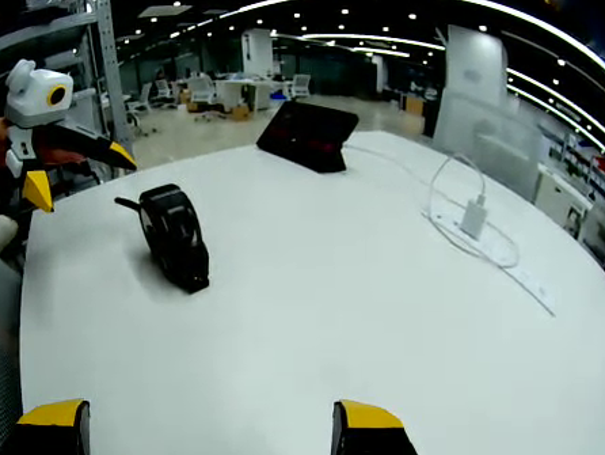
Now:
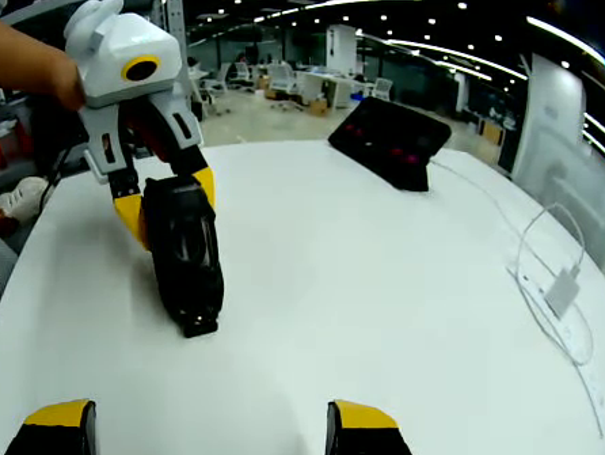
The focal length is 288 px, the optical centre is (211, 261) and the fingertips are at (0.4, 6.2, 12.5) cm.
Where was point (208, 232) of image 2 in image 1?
[193, 215]
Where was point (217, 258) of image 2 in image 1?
[201, 236]
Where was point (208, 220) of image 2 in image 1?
[191, 210]
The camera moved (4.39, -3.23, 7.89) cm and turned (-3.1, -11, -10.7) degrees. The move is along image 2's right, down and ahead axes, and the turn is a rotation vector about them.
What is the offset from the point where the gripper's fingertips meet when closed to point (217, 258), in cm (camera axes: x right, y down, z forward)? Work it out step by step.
Match in image 1: (201, 236)
Lens distortion: small
Corrected for the turn = (201, 236) rotated by (3.1, 11, 10.7) degrees = (263, 224)
Disparity in x = 263 - 217 = 46 px
Pixels from centre = 263 - 211 = 52 px
Depth = (focal length * move right - pixels from centre * move ahead) / disparity = (288 * 4.39 - 52 * 7.89) / 46 = (1264.32 - 410.28) / 46 = 854.04 / 46 = 18.6 cm
Right of the camera = (x - centre x) * depth / focal length = (217 - 211) * 18.6 / 288 = 0.4 cm
Down from the camera = (y - centre y) * depth / focal length = (258 - 261) * 18.6 / 288 = -0.2 cm
Offset = (right, down, depth) - fingertips = (0.4, -0.2, 18.6) - (0.4, 6.2, 12.5) = (0.0, -6.4, 6.1) cm
If I closed now, would that point be between the fingertips? no
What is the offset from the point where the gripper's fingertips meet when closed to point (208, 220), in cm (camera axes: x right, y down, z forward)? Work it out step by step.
Match in image 1: (191, 210)
Lens distortion: small
Corrected for the turn = (191, 210) rotated by (3.1, 11, 10.7) degrees = (258, 196)
Disparity in x = 258 - 208 = 50 px
Pixels from centre = 258 - 211 = 47 px
Depth = (focal length * move right - pixels from centre * move ahead) / disparity = (288 * 4.39 - 47 * 7.89) / 50 = (1264.32 - 370.83) / 50 = 893.49 / 50 = 17.9 cm
Right of the camera = (x - centre x) * depth / focal length = (208 - 211) * 17.9 / 288 = -0.2 cm
Down from the camera = (y - centre y) * depth / focal length = (220 - 261) * 17.9 / 288 = -2.5 cm
Offset = (right, down, depth) - fingertips = (-0.2, -2.5, 17.9) - (0.4, 6.2, 12.5) = (-0.6, -8.7, 5.4) cm
If I closed now, would that point be between the fingertips? no
